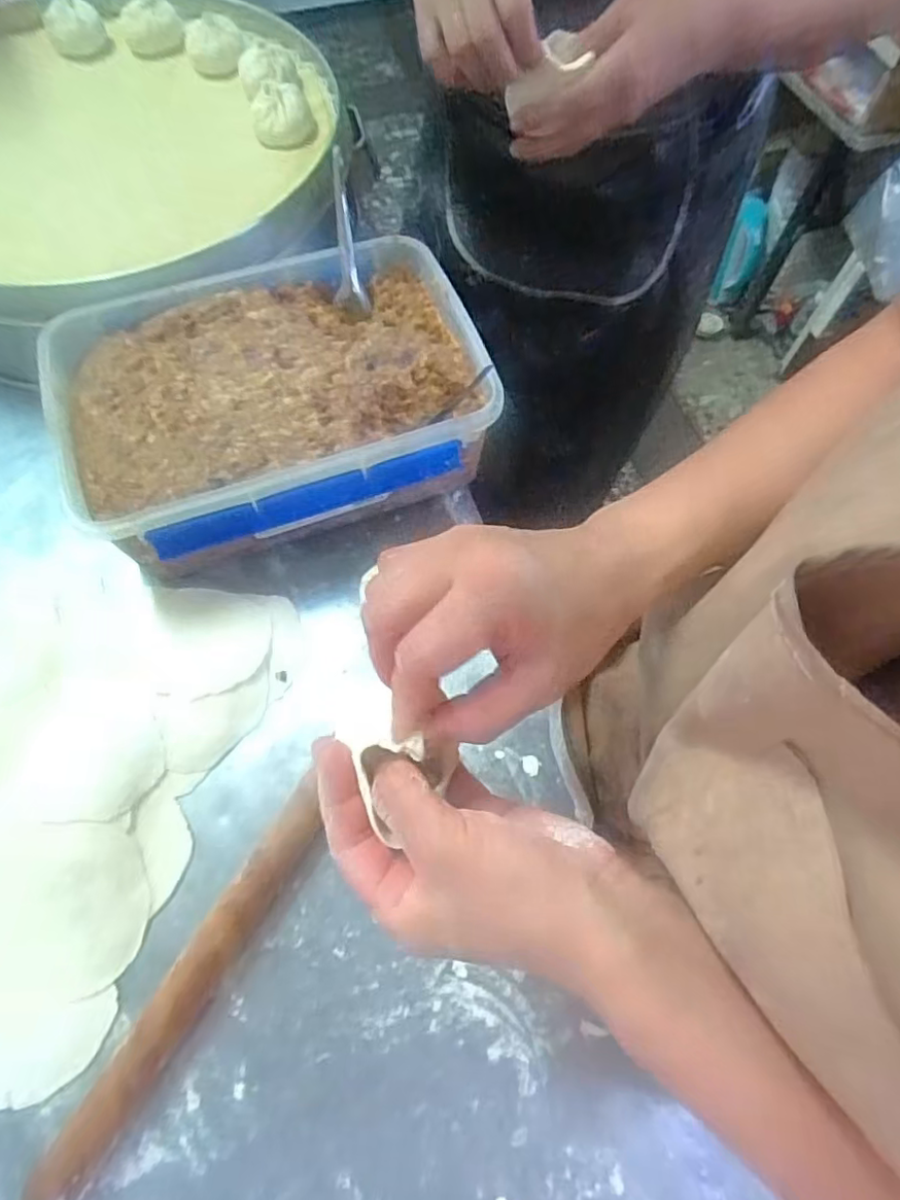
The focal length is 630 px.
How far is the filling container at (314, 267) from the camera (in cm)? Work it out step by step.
Endpoints: (57, 464), (487, 350)
Actual size ~ 41.8 cm
Size in pixels = sqrt((487 - 57)**2 + (464 - 350)**2) = 445 px
Depth = focal length * actual size / size in pixels = 630 * 41.8 / 445 = 59.2 cm
